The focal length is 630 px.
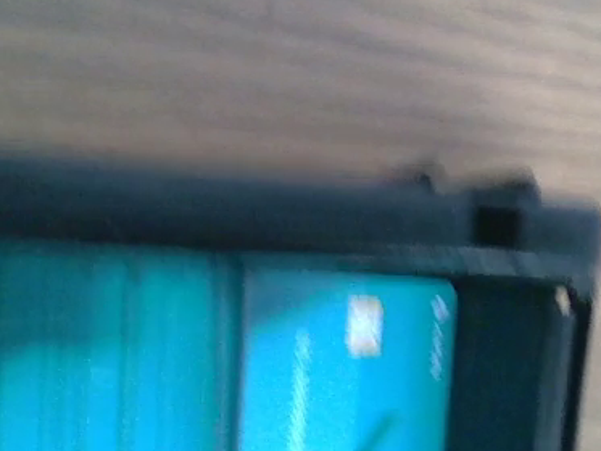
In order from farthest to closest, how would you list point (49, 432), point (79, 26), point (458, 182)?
point (458, 182) → point (79, 26) → point (49, 432)

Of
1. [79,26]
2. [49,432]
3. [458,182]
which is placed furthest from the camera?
[458,182]

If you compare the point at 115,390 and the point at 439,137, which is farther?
the point at 439,137

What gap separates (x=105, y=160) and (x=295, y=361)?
0.201 feet

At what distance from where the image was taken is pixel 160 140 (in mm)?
146

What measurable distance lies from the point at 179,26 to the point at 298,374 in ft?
0.268

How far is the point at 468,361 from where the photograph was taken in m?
0.140

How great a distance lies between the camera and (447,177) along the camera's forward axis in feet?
0.534

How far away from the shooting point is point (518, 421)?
128mm

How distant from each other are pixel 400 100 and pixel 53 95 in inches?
3.15

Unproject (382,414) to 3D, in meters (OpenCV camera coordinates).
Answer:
(0.018, 0.042, 0.135)

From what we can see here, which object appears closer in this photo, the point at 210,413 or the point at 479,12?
the point at 210,413

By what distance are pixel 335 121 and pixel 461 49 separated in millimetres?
39

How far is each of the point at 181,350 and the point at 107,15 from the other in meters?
0.075

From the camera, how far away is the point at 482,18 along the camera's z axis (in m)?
0.166

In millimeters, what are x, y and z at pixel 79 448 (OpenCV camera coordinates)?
(-42, 43, 119)

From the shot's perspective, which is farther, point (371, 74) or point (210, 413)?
point (371, 74)

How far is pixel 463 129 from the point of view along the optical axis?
0.539ft

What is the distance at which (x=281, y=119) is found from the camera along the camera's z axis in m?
0.153

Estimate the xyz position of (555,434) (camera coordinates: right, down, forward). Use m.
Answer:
(0.053, 0.043, 0.124)

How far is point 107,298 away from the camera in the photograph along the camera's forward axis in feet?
0.400

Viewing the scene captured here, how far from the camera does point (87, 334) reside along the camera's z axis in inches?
4.75

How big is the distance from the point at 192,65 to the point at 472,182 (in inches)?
2.97
